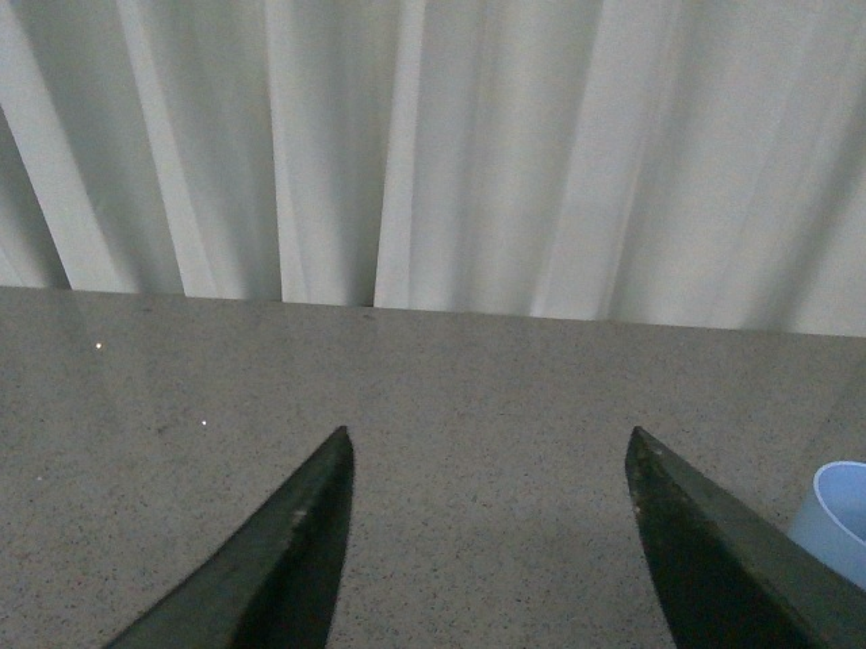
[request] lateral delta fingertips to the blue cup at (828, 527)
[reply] 21.8 cm to the right
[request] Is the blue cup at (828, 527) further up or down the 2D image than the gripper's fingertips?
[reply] Down
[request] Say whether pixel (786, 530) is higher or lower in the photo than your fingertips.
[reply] Lower
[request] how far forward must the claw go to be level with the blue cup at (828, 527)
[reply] Approx. 13.1 cm
